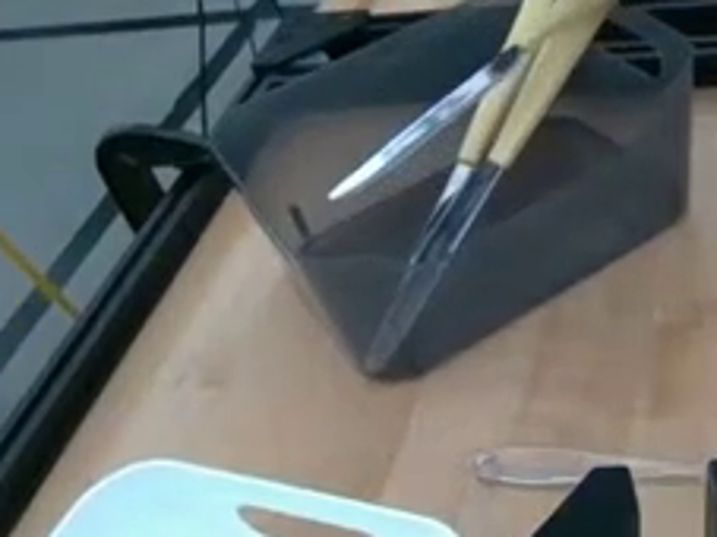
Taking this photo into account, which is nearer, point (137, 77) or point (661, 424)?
point (661, 424)

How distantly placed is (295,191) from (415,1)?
24.8 cm

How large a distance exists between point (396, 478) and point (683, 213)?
7.50 inches

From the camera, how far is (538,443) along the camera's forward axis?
0.401m

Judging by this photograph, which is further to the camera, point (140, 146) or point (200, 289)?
point (140, 146)

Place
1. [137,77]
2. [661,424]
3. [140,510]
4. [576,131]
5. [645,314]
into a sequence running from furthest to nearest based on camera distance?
[137,77] > [576,131] > [645,314] > [661,424] > [140,510]

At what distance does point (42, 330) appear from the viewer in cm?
209.1

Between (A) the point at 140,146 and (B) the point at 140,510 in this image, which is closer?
(B) the point at 140,510

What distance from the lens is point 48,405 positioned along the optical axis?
0.489 meters

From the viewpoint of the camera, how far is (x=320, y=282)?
0.434m

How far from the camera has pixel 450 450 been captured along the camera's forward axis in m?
0.413

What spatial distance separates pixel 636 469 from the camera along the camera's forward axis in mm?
375

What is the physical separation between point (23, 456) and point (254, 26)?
250.2 centimetres

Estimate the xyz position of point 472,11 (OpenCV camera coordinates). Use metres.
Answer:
(0.062, -0.136, 0.546)

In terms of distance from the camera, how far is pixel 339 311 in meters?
0.442

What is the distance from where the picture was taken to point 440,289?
0.436 m

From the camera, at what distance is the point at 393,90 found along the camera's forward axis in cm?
54.9

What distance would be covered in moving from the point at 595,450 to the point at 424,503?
7.0 cm

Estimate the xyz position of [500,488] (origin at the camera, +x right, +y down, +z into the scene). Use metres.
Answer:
(0.055, 0.085, 0.390)

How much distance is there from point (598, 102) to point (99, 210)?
197.6 centimetres

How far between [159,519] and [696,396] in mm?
206

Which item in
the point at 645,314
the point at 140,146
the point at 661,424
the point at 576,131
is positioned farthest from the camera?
the point at 140,146

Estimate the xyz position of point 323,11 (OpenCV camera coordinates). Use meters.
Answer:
(-0.021, -0.181, 0.750)
